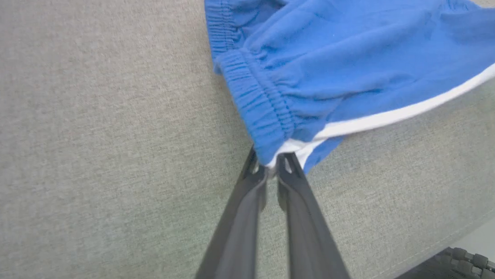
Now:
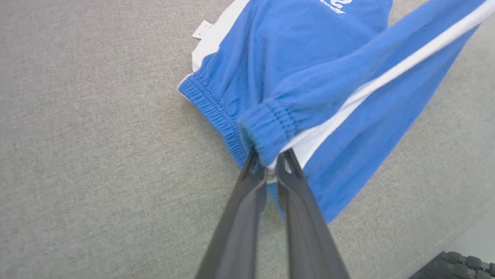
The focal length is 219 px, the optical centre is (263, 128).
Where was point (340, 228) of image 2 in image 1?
[341, 218]
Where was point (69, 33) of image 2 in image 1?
out of view
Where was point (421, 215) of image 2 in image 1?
[428, 212]
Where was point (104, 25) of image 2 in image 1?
out of view
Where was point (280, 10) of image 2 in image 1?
out of view
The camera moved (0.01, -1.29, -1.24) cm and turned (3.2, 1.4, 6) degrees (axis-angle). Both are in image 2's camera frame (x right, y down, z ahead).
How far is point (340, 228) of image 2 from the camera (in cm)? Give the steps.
In image 1: (341, 218)
Lens distortion: small
Corrected for the turn = (341, 218) rotated by (-3.2, -1.4, -6) degrees = (347, 223)
Disparity in x = 347 - 340 = 7 px, too small to triangulate
Depth by eye ≈ 18.5 cm
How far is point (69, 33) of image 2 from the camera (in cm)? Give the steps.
In image 1: out of view, so can't triangulate
Depth by eye ≈ 21.0 cm
